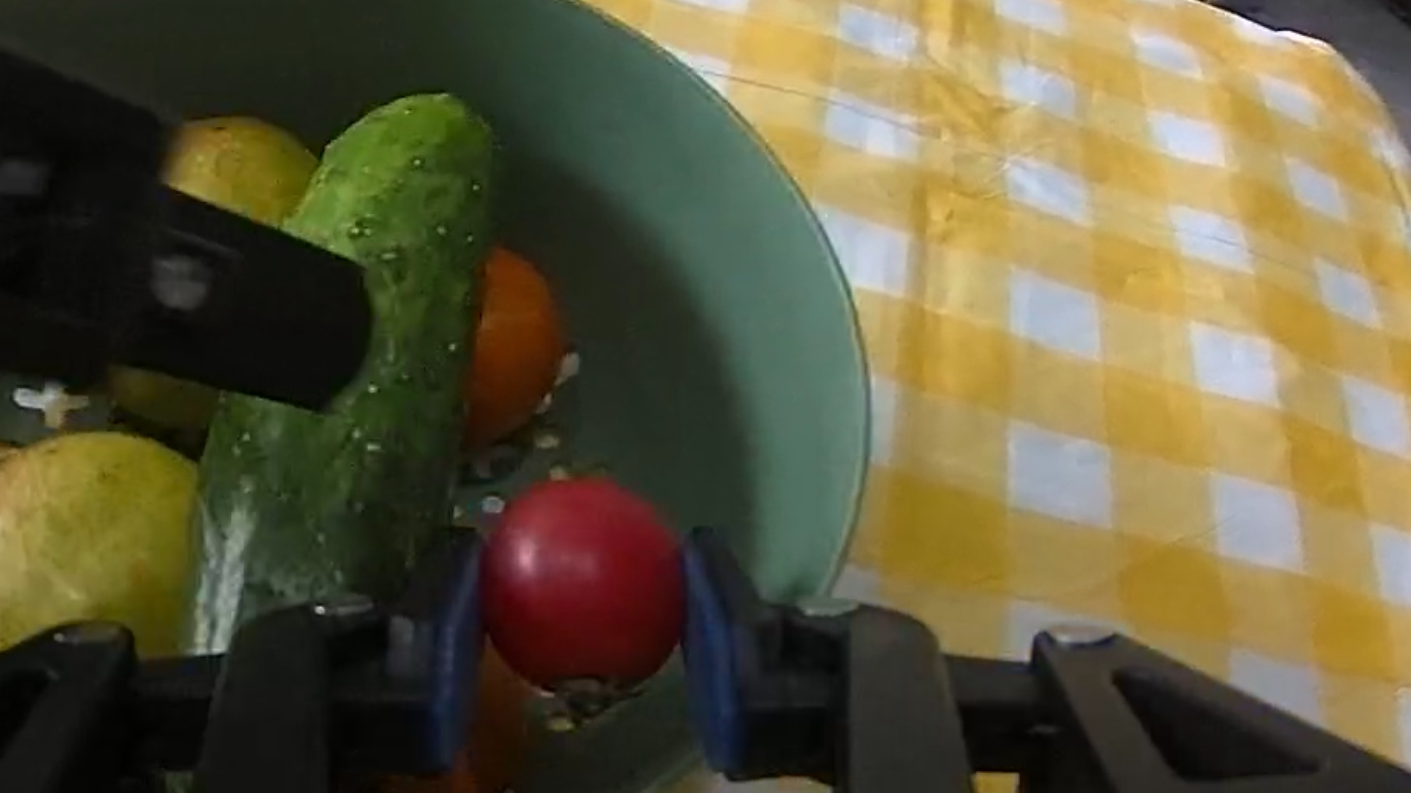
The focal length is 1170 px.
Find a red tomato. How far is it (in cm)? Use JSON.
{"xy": [582, 581], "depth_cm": 12.8}
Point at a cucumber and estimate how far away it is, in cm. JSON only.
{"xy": [405, 373], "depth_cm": 17.0}
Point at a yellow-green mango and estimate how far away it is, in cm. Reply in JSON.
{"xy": [61, 554], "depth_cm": 15.6}
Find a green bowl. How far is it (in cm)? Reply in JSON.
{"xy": [759, 227], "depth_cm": 21.2}
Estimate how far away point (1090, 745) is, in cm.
7.1
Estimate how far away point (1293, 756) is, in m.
0.065
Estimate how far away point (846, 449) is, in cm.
17.2
